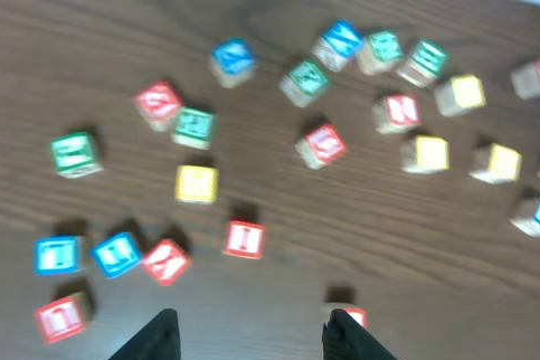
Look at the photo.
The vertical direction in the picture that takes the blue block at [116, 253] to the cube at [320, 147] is up.
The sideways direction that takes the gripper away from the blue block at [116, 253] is right.
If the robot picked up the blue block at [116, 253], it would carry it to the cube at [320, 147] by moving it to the right in the frame.
